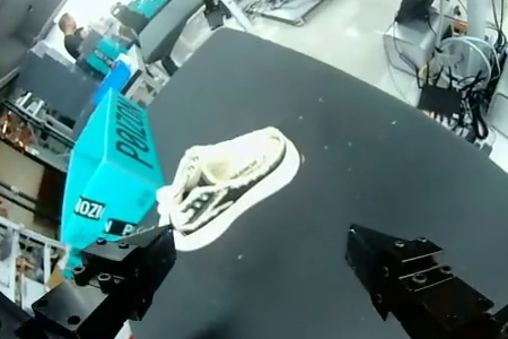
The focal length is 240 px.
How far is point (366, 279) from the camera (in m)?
0.08
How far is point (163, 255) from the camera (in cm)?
8.6
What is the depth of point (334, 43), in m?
1.46
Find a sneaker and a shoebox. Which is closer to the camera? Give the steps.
Sneaker: pixel (209, 191), depth: about 27.9 cm
Shoebox: pixel (115, 179), depth: about 40.3 cm
Depths: 27.9 < 40.3
Closer to the camera: sneaker
